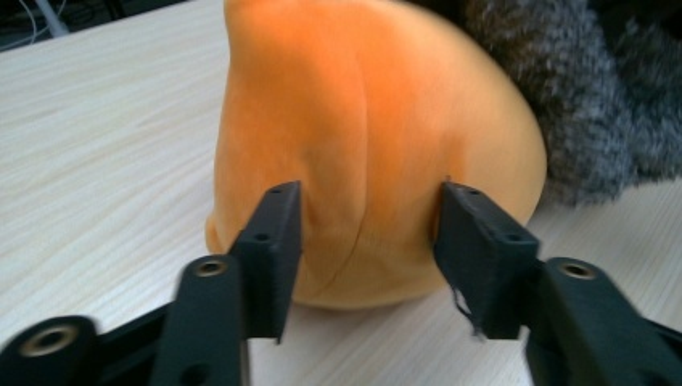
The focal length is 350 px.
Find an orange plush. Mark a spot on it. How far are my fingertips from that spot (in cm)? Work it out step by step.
Where the fingertips would meet: pixel (372, 213), depth: about 11.2 cm
Orange plush: pixel (375, 110), depth: about 11.4 cm
Ahead = object depth - fingertip depth = 11.4 - 11.2 = 0.2 cm
Right of the fingertips: about 0.1 cm
Down from the fingertips: about -3.3 cm
Total distance = sqrt(ahead^2 + right^2 + down^2) = sqrt(0.2^2 + 0.1^2 + (-3.3)^2) = 3.3 cm
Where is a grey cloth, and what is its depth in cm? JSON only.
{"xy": [597, 79], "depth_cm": 12.5}
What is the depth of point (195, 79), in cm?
28.1
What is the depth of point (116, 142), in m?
0.23
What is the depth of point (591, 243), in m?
0.19
